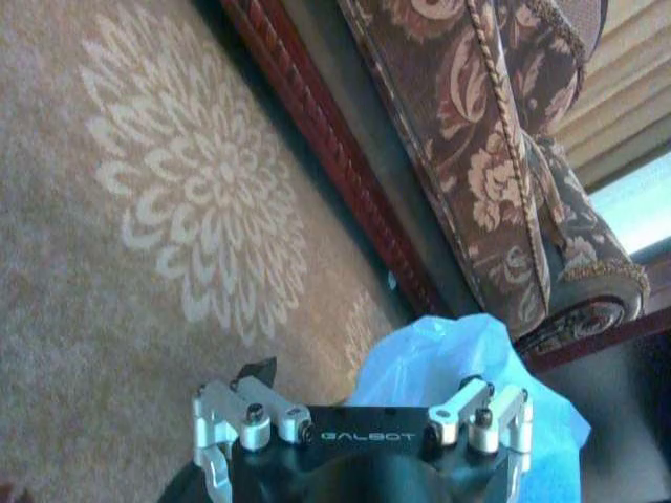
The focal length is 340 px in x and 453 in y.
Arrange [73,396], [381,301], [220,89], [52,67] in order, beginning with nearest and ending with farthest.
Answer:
[73,396] < [52,67] < [220,89] < [381,301]

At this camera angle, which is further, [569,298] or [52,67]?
[569,298]

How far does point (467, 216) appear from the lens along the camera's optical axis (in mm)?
759

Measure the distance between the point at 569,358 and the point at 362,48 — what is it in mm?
541

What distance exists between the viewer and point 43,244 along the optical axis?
0.312 metres

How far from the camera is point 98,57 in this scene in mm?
423

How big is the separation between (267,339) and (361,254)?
52.7 cm

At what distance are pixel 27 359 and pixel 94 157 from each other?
0.181 metres

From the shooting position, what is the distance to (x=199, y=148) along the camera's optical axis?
540mm

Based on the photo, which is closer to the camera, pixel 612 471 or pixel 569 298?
pixel 612 471

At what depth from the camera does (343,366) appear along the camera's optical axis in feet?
2.444

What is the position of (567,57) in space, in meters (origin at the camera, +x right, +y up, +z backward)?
(0.906, 0.596, -1.356)

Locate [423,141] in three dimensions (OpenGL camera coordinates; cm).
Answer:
(15.6, 16.2, -64.8)

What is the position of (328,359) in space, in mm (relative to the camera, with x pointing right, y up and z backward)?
(-24, -159, -699)

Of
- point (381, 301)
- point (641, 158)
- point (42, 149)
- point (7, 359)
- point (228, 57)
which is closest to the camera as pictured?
point (7, 359)

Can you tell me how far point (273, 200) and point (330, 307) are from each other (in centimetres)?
22.1

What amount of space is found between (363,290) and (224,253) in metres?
0.516

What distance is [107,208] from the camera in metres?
0.376

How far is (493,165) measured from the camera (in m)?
0.704

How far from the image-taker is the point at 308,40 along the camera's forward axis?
0.628 m

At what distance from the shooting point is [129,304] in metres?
0.366

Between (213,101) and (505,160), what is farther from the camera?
(505,160)

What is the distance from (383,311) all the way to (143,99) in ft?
2.535
